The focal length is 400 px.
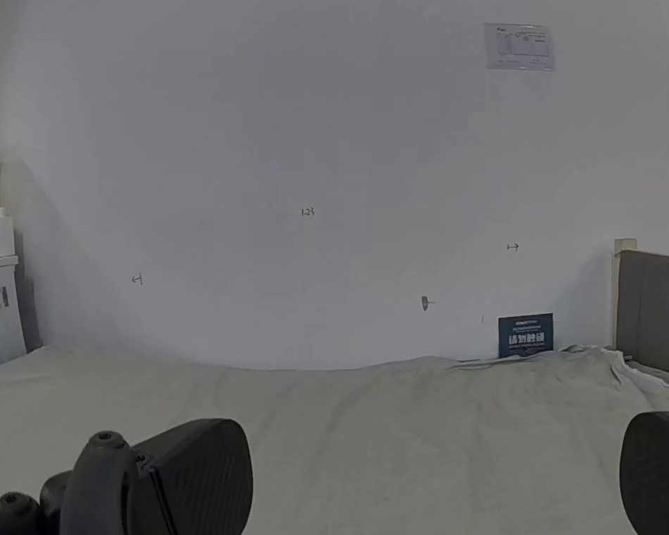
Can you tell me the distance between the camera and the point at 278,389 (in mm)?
1053

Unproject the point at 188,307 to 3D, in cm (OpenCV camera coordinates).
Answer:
(-49.6, 13.7, 132.3)

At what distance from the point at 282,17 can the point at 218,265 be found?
82.4 cm

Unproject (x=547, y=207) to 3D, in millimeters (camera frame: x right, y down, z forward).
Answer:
(637, -179, 1077)

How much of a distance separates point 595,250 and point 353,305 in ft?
2.552

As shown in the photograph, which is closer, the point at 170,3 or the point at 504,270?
the point at 504,270

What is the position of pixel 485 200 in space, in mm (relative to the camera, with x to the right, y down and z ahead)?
(441, -196, 1112)

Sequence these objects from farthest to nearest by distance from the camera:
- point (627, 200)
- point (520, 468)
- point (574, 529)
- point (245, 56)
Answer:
point (245, 56)
point (627, 200)
point (520, 468)
point (574, 529)

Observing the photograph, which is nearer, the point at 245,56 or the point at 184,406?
the point at 184,406

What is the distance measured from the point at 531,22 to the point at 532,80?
20.9cm

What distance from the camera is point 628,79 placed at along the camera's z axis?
0.967 meters

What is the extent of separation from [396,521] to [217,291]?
37.57 inches

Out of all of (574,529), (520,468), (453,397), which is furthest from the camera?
(453,397)

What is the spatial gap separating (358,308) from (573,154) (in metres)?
0.822

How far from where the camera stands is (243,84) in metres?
1.203

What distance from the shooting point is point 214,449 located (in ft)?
0.307

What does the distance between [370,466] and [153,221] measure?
3.502 feet

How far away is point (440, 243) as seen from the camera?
1151 millimetres

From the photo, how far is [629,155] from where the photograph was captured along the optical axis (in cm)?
100.1

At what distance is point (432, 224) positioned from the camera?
3.770ft

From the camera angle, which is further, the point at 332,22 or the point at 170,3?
the point at 170,3

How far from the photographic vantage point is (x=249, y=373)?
118.7 centimetres

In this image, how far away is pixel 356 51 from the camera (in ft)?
3.696
